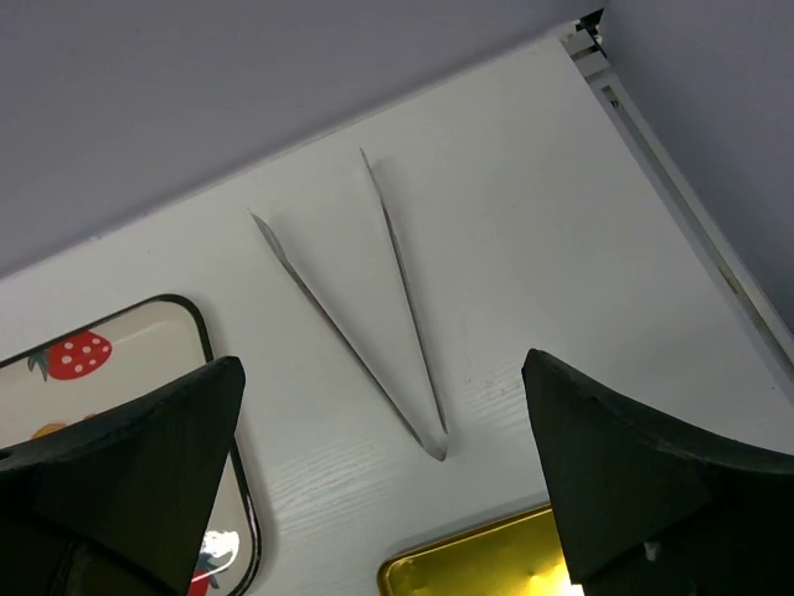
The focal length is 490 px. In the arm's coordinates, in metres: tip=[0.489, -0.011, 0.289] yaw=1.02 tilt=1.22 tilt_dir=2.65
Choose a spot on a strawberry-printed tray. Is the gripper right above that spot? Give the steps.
Strawberry-printed tray: at (108, 363)
Spot straight below the gripper: (446, 431)
Error right in the image ~ -0.304 m
Error up in the image ~ 0.065 m
Image right, in the arm's axes = (cos(yaw), sin(yaw)) = (cos(1.02), sin(1.02)) = (0.523, 0.852)
Image up, in the arm's axes = (-sin(yaw), cos(yaw)) = (-0.852, 0.523)
Move = error right * image right + error up * image up = -0.304 * (0.523, 0.852) + 0.065 * (-0.852, 0.523) = (-0.214, -0.225) m
Target = tip + move = (0.489, -0.011) + (-0.214, -0.225) = (0.275, -0.236) m
Distance to move = sqrt((-0.214)**2 + (-0.225)**2) = 0.311 m
Lined up (within 0.02 m)? 0.311 >= 0.02, so no
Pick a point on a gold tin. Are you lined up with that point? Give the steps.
Gold tin: at (509, 558)
Spot straight below the gripper: (446, 431)
Error right in the image ~ 0.042 m
Error up in the image ~ -0.089 m
Image right, in the arm's axes = (cos(yaw), sin(yaw)) = (cos(1.02), sin(1.02)) = (0.523, 0.852)
Image up, in the arm's axes = (-sin(yaw), cos(yaw)) = (-0.852, 0.523)
Move = error right * image right + error up * image up = 0.042 * (0.523, 0.852) + (-0.089) * (-0.852, 0.523) = (0.098, -0.011) m
Target = tip + move = (0.489, -0.011) + (0.098, -0.011) = (0.587, -0.022) m
Distance to move = sqrt(0.098**2 + (-0.011)**2) = 0.099 m
Lined up (within 0.02 m)? 0.099 >= 0.02, so no
